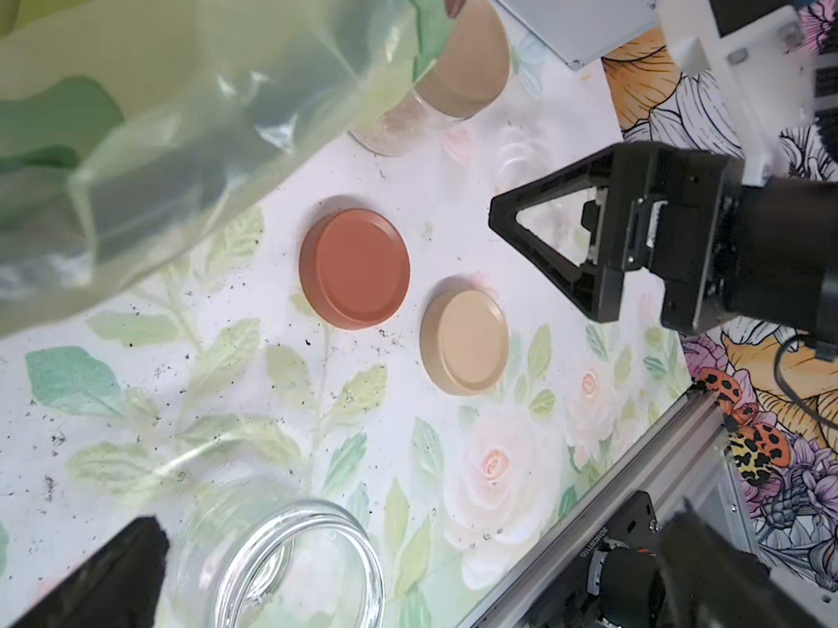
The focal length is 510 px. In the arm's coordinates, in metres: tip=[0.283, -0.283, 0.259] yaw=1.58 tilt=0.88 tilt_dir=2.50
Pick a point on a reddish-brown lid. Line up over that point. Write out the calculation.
Reddish-brown lid: at (353, 255)
Going straight down, the gripper lands at: (164, 424)
Error right in the picture ≈ 0.111 m
Error up in the picture ≈ 0.102 m
Picture right, in the arm's axes = (cos(yaw), sin(yaw)) = (cos(1.58), sin(1.58)) = (-0.009, 1.000)
Picture up, in the arm's axes = (-sin(yaw), cos(yaw)) = (-1.000, -0.009)
Move = error right × picture right + error up × picture up = 0.111 × (-0.009, 1.000) + 0.102 × (-1.000, -0.009) = (-0.103, 0.110) m
Goal = tip + move = (0.283, -0.283) + (-0.103, 0.110) = (0.180, -0.173) m
Length of the move = √((-0.103)² + 0.110²) = 0.151 m
Lined up before moving (within 0.02 m)? 0.151 ≥ 0.02, so no
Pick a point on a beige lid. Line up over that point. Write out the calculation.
Beige lid: at (464, 324)
Going straight down, the gripper lands at: (164, 424)
Error right in the picture ≈ 0.213 m
Error up in the picture ≈ 0.059 m
Picture right, in the arm's axes = (cos(yaw), sin(yaw)) = (cos(1.58), sin(1.58)) = (-0.009, 1.000)
Picture up, in the arm's axes = (-sin(yaw), cos(yaw)) = (-1.000, -0.009)
Move = error right × picture right + error up × picture up = 0.213 × (-0.009, 1.000) + 0.059 × (-1.000, -0.009) = (-0.061, 0.212) m
Goal = tip + move = (0.283, -0.283) + (-0.061, 0.212) = (0.222, -0.071) m
Length of the move = √((-0.061)² + 0.212²) = 0.221 m
Lined up before moving (within 0.02 m)? 0.221 ≥ 0.02, so no
